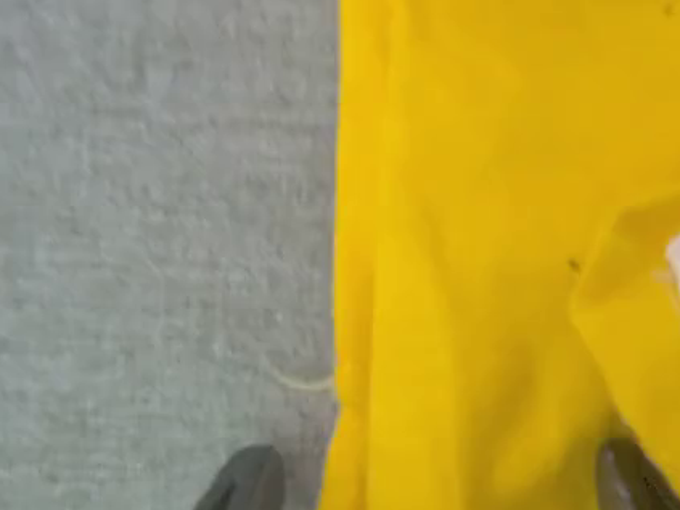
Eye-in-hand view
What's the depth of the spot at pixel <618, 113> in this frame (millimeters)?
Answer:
107 mm
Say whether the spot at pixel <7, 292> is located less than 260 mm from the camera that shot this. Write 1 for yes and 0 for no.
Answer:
1
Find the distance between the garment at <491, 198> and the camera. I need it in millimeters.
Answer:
105 mm
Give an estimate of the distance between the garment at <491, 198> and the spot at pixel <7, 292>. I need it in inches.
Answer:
2.5 in
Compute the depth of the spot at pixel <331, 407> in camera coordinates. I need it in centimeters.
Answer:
10.7 cm
